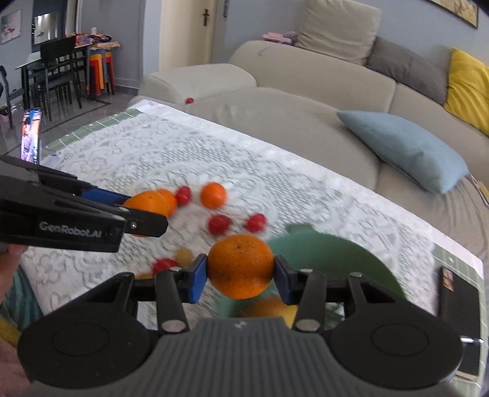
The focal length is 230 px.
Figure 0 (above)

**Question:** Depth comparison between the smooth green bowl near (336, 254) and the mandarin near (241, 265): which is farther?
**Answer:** the smooth green bowl

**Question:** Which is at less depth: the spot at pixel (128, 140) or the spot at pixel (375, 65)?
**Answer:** the spot at pixel (128, 140)

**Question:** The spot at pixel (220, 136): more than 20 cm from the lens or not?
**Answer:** yep

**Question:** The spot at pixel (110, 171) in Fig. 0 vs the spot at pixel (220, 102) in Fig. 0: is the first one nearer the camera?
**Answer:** yep

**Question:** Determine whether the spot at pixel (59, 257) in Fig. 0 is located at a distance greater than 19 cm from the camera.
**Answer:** yep

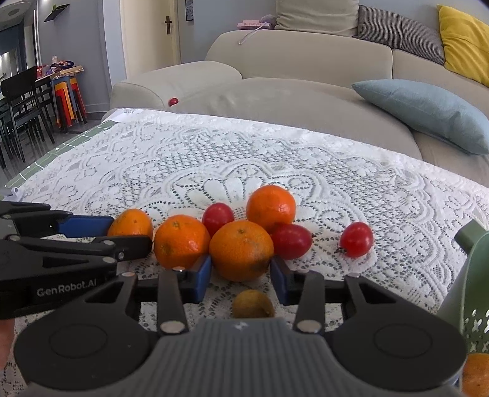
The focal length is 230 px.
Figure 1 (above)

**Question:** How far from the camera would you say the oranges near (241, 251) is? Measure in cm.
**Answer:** 14.3 cm

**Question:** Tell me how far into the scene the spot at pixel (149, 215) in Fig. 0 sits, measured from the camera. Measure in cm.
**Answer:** 15.1 cm

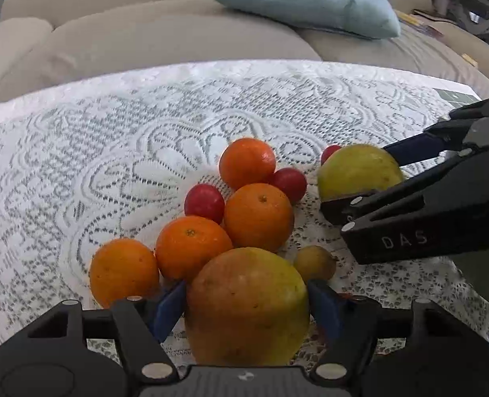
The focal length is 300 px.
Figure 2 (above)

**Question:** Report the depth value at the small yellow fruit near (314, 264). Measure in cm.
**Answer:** 17.5 cm

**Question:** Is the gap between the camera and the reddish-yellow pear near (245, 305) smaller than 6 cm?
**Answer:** nope

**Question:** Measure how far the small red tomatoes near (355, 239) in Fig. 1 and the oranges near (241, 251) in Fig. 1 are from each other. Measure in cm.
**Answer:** 10.1 cm

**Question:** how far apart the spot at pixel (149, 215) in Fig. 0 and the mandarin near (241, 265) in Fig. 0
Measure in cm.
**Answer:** 7.4 cm

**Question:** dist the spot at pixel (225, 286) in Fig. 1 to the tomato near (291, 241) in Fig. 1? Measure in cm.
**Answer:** 6.1 cm

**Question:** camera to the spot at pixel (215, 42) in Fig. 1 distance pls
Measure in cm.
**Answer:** 111.0 cm

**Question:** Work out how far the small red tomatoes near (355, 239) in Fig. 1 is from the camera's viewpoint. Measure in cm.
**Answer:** 17.6 cm

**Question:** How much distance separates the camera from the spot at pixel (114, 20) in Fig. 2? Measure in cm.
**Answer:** 62.3 cm

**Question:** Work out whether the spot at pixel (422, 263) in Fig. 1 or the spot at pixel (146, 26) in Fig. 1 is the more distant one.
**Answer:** the spot at pixel (146, 26) in Fig. 1

